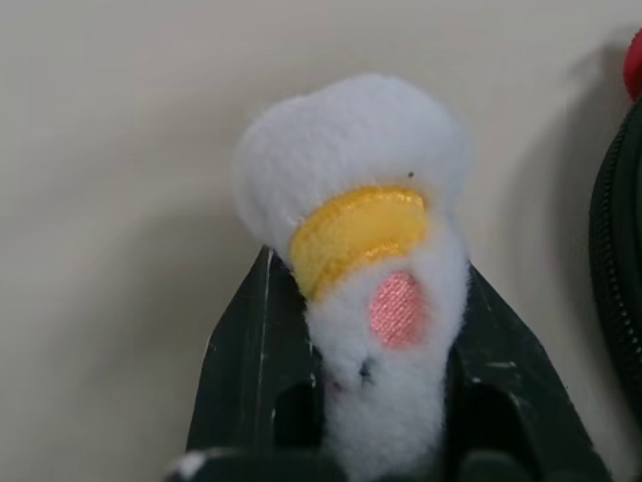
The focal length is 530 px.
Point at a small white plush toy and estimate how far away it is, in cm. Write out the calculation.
Location: (350, 172)
Edge pixels: (322, 90), (443, 426)
Span in the image = √((443 − 322)² + (426 − 90)²) = 357 px
True span ≈ 4.6 cm
Distance = focal length × true span ÷ span in the image = 530 × 4.6 ÷ 357 = 6.8 cm
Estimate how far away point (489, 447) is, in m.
0.061
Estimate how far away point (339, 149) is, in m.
0.067
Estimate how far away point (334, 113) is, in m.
0.070
